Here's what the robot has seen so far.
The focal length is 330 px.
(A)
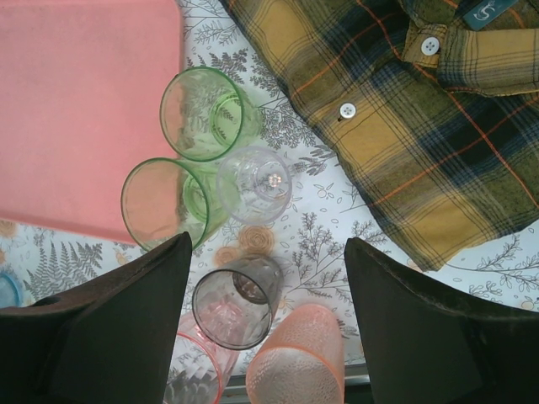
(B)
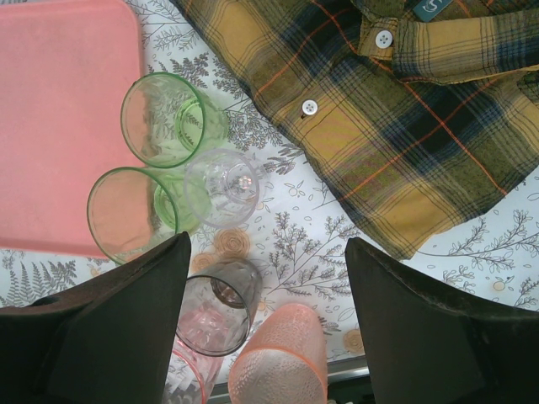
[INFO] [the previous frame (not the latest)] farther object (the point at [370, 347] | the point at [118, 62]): the point at [118, 62]
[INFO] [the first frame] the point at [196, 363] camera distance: 37.0 centimetres
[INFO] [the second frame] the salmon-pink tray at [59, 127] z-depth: 36.5 centimetres
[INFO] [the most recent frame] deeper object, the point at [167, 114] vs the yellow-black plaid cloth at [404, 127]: the point at [167, 114]
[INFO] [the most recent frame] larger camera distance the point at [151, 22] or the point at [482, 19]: the point at [151, 22]
